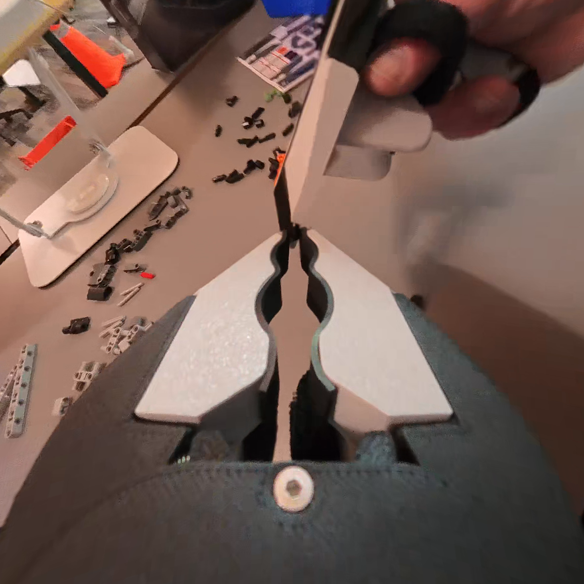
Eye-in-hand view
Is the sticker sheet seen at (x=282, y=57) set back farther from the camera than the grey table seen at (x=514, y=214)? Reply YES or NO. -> YES.
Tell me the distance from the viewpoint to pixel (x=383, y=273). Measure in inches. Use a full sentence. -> Relative to the camera, pixel (x=383, y=273) sits at a depth of 8.9in.
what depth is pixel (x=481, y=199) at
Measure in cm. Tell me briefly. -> The distance from the camera to pixel (x=481, y=199) is 22.0cm.
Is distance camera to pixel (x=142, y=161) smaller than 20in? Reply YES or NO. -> YES.
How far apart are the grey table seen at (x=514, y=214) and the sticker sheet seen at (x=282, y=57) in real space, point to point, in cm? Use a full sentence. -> Measured in 3D, the distance from the grey table seen at (x=514, y=214) to the sticker sheet seen at (x=282, y=57) is 35.6cm.
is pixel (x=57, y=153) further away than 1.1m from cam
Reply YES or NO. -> NO.
